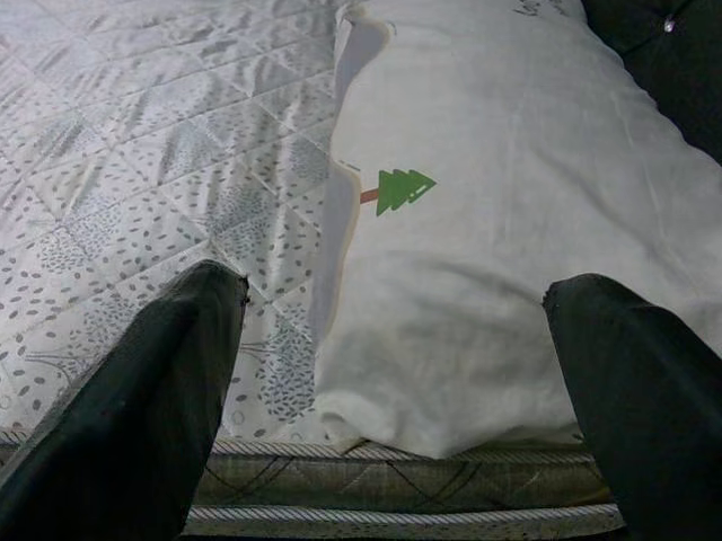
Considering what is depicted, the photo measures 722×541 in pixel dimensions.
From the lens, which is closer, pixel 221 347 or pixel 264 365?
pixel 221 347

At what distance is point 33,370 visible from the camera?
36.7cm

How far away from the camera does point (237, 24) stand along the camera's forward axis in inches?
31.00

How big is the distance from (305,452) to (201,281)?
293 millimetres

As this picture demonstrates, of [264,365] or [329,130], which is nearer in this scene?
[264,365]

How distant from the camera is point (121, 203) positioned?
49.1cm

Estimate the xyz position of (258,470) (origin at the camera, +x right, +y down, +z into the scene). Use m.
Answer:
(-0.080, 0.154, 0.344)

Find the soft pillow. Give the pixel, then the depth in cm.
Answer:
[507, 203], 31.0 cm

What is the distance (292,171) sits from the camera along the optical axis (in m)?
0.556

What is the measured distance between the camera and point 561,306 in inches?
3.86

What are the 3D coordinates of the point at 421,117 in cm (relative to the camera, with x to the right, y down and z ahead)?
(4.5, -11.9, 37.1)

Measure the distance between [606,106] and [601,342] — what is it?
34.5 centimetres

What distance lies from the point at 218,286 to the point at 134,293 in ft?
1.248

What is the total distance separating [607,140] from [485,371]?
0.191 metres

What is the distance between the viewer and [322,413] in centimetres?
35.3

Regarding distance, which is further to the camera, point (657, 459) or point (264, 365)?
point (264, 365)

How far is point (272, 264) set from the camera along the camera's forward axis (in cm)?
46.0

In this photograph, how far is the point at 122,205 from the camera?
490 mm
